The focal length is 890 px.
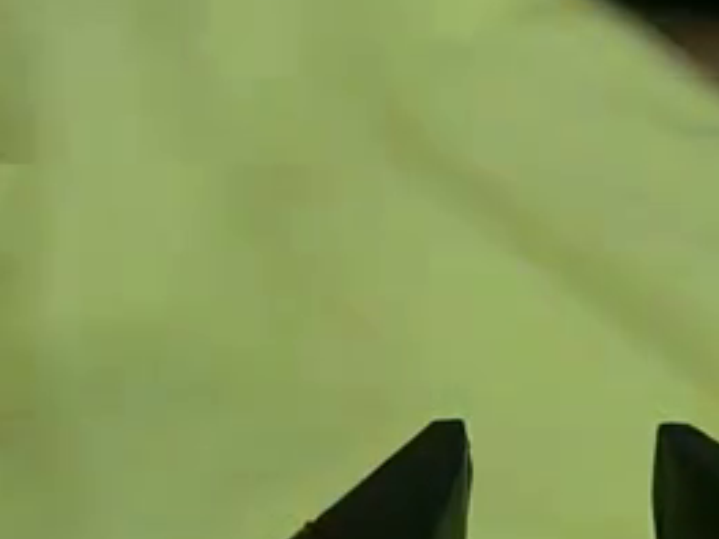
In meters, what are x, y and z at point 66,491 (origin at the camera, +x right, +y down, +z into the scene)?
(-0.082, 0.063, 0.262)

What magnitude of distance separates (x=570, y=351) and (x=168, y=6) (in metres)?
0.184

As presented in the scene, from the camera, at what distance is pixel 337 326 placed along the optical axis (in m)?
0.287

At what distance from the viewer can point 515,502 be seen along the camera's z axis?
0.254 meters

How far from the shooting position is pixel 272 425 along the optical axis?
270mm

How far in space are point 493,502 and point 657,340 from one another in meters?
0.075

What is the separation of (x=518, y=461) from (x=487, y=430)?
0.013m

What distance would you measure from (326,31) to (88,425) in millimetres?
156

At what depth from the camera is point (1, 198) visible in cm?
30.3

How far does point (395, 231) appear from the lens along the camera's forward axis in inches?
11.87

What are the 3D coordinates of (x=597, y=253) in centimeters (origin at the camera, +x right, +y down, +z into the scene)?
(8.2, -0.6, 29.6)

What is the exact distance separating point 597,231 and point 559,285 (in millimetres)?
25

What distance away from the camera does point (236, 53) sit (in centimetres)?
32.1

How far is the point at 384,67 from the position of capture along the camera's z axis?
0.321m

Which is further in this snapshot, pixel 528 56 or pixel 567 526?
pixel 528 56

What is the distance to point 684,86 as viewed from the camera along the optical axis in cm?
32.6

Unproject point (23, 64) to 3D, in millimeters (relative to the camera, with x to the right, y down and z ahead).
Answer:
(-112, -69, 321)

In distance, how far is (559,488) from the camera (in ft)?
0.835

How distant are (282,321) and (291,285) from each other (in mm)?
12
